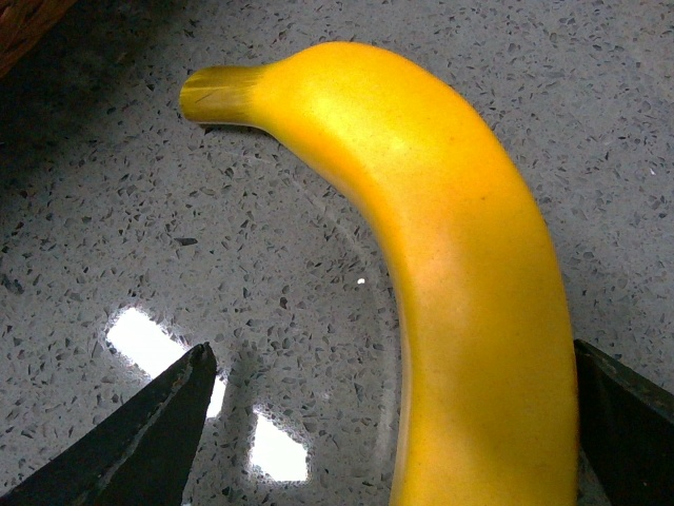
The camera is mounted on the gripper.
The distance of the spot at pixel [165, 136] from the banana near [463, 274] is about 105 mm.
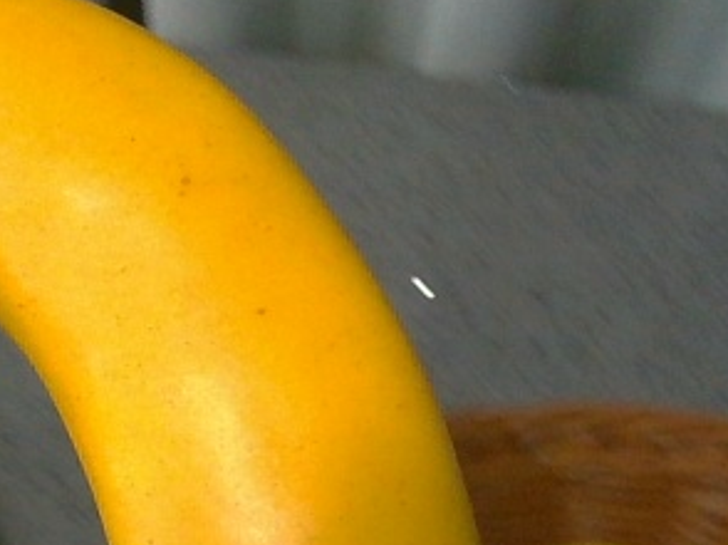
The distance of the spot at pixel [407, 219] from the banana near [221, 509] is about 295 mm.
